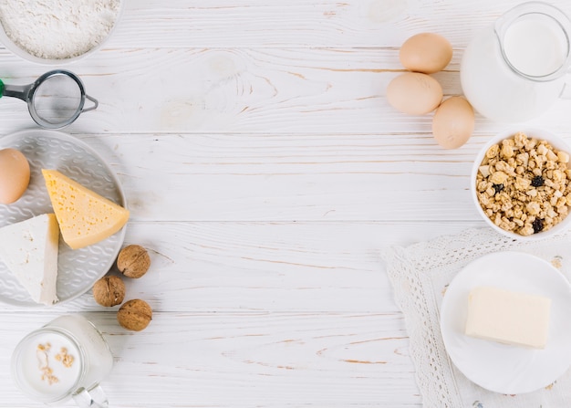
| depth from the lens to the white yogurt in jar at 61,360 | 94.3 centimetres |
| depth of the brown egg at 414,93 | 96.9 centimetres |
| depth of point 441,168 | 101.7 centimetres |
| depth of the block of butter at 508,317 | 96.2 centimetres |
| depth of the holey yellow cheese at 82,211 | 97.0 centimetres |
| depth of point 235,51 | 102.3 centimetres |
